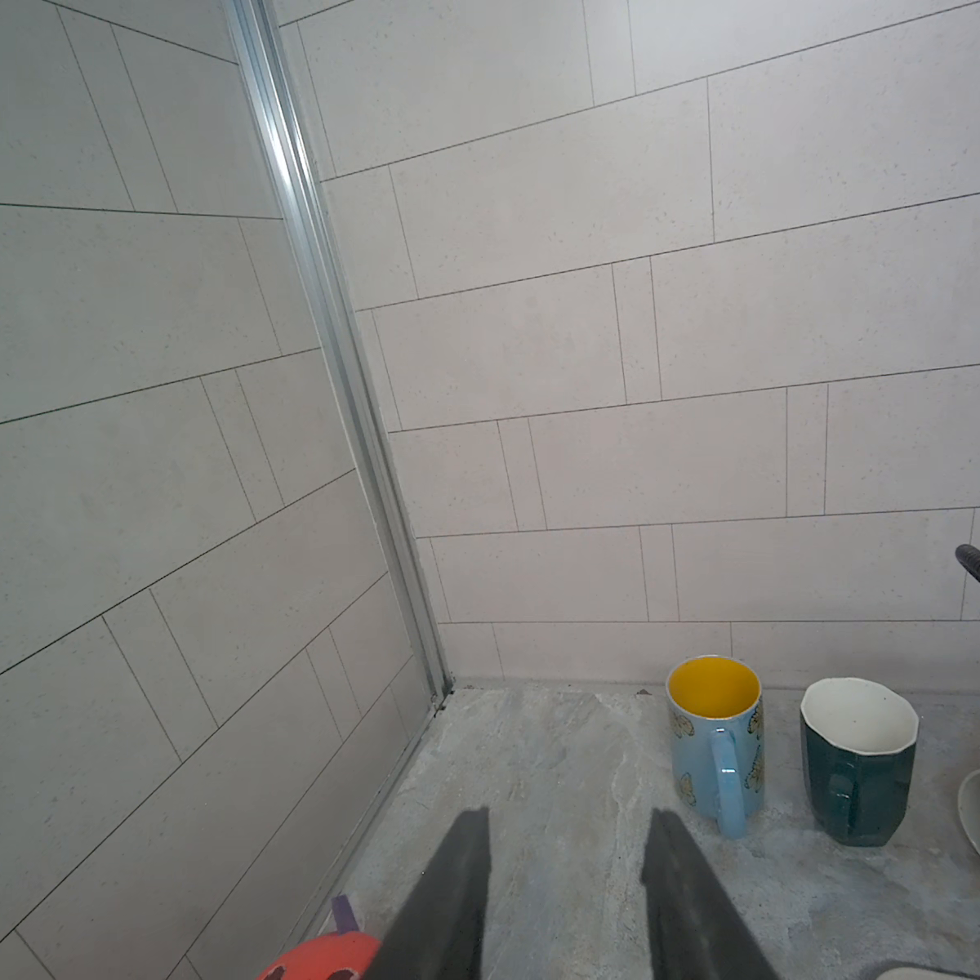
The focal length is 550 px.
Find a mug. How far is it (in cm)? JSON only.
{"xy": [713, 688], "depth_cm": 52.5}
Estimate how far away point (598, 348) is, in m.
0.570
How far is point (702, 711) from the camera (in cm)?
52.7
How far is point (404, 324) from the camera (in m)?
0.609
